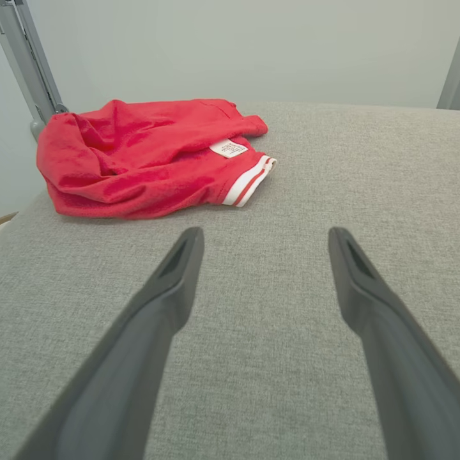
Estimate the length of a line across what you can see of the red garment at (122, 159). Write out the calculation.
Real span ≈ 19.9 cm
Edges: (37, 160), (273, 158)
Apparent span = √((273 - 37)² + (160 - 158)²) = 236 px
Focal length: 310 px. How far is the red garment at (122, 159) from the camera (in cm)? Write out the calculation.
Depth = focal length · real span / apparent span = 310 · 19.9 / 236 = 26.1 cm
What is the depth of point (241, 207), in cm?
26.6
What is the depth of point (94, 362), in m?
0.060
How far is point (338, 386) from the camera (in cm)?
16.9
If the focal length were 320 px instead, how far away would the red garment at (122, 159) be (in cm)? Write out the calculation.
Depth = focal length · real span / apparent span = 320 · 19.9 / 236 = 27.0 cm
